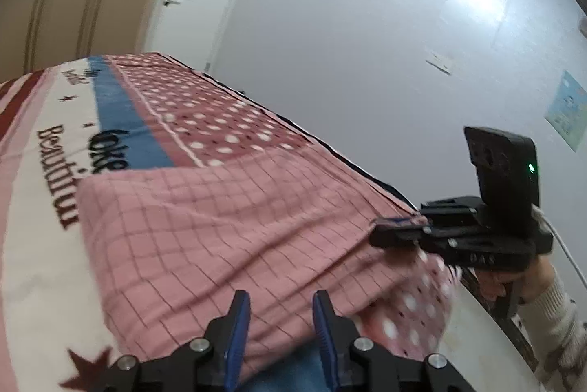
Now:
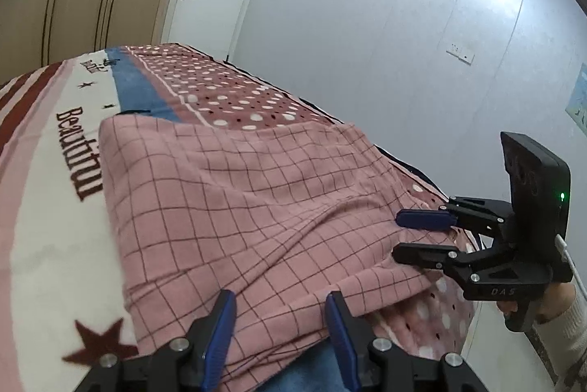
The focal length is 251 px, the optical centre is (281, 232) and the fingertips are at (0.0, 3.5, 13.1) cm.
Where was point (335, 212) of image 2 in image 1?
[299, 229]
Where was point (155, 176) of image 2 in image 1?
[123, 212]
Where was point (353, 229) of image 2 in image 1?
[316, 245]
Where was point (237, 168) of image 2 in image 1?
[203, 197]
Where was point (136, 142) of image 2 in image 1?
[108, 191]
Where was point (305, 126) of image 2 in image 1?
[270, 154]
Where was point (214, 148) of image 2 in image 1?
[180, 185]
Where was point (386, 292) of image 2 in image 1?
[357, 297]
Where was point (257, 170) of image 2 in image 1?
[222, 196]
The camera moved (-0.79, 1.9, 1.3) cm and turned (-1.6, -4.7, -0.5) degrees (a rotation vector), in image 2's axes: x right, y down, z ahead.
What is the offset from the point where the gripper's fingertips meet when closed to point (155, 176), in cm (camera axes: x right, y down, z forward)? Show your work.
Same point in image 1: (123, 212)
Lens distortion: too large to triangulate
Estimated depth ≈ 12.5 cm
Right of the camera ≈ -7.0 cm
Down from the camera ≈ -3.1 cm
From the fingertips = (right, down, depth) − fingertips = (-7.0, -3.1, 12.5) − (0.0, 3.5, 13.1) = (-7.0, -6.6, -0.6) cm
Between the fingers? no
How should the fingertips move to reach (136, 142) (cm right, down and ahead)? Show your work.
Same point in image 1: (108, 191)
Lens distortion: too large to triangulate
Estimated depth ≈ 12.9 cm
Right of the camera ≈ -9.0 cm
Down from the camera ≈ -5.5 cm
From the fingertips = (right, down, depth) − fingertips = (-9.0, -5.5, 12.9) − (0.0, 3.5, 13.1) = (-9.0, -9.0, -0.2) cm
Between the fingers? no
